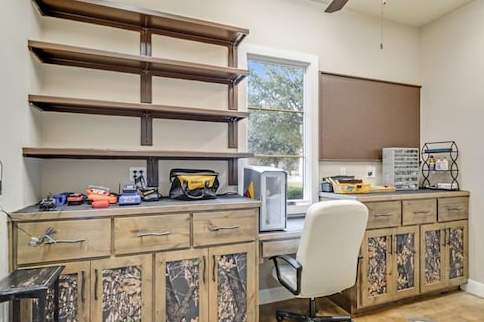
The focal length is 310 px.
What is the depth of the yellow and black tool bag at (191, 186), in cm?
219.7
